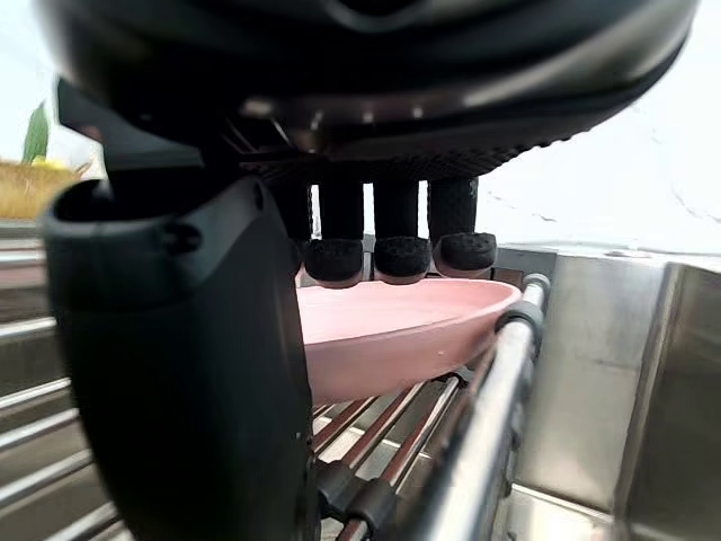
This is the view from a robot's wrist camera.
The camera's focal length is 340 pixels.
### What's the distance between pixel x=593, y=466 and pixel x=268, y=471 (millimeters)?
277 mm

### What distance is pixel x=699, y=96 from the camera at (millimeters)?
317 mm

### Can you tell me whether pixel x=690, y=315 or pixel x=433, y=242 is closer to the camera?
Pixel x=433, y=242

### Work out how far pixel x=442, y=170 is from the camera's viewpoint. (in millimeters)
83 mm

### Which of these two is further from the camera: pixel x=268, y=471, pixel x=613, y=154?
Pixel x=613, y=154

### From the camera, how far is pixel x=593, y=466 (millimeters)?
245 mm

